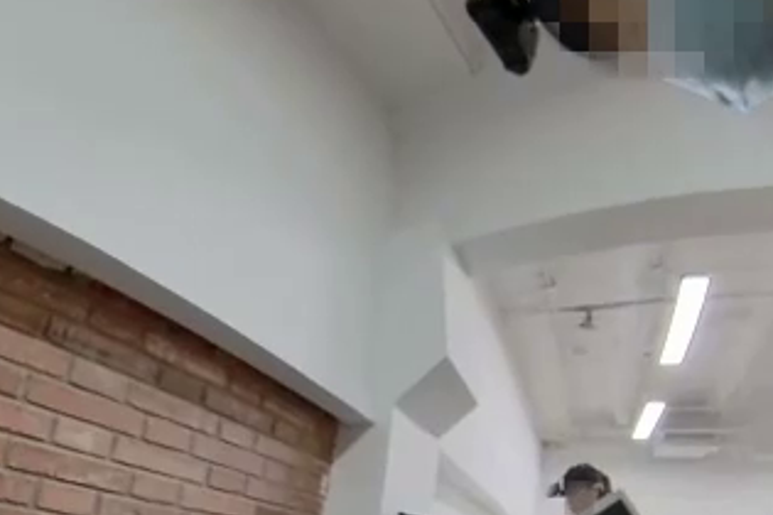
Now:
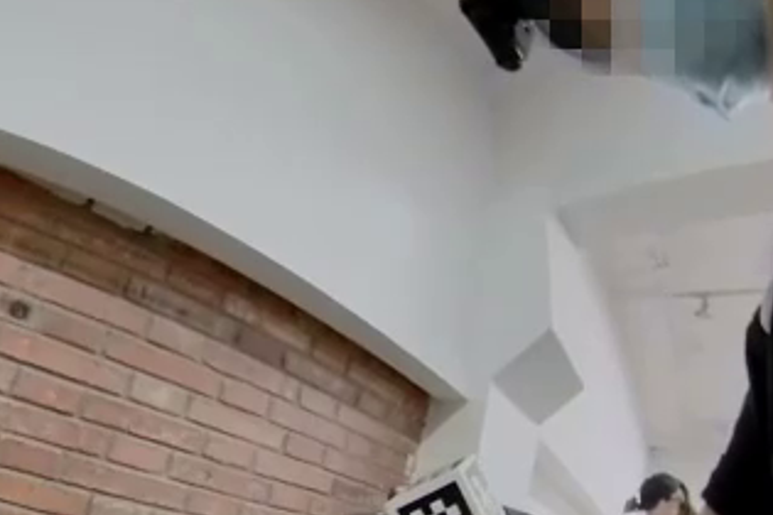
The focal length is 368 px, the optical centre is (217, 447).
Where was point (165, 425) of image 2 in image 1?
[91, 468]
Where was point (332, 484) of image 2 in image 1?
[255, 510]
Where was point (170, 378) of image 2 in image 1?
[93, 420]
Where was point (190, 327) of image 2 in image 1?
[111, 368]
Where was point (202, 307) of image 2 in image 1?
[123, 348]
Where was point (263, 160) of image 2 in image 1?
[184, 204]
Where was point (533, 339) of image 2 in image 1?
[431, 367]
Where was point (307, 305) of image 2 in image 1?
[225, 343]
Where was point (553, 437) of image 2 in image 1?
[452, 448]
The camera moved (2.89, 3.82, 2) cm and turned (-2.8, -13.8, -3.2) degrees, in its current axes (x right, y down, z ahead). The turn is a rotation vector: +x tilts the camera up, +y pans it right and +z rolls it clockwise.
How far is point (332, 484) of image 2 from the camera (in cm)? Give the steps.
Same point in image 1: (255, 510)
Lens distortion: small
With the camera's turn undone = (255, 510) rotated by (2.8, 13.8, 3.2) degrees = (345, 499)
Shift in y = 499 - 484 = 15 px
Pixels from centre = 499 - 447 = 52 px
Depth = (focal length * move down - pixels from centre * move ahead) / shift = (368 * 3.82 - 52 * 2) / 15 = (1405.76 - 104) / 15 = 1301.76 / 15 = 86.8 cm
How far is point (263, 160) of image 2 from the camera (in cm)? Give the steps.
Same point in image 1: (184, 204)
Lens distortion: too large to triangulate
Estimated depth ≈ 59.0 cm
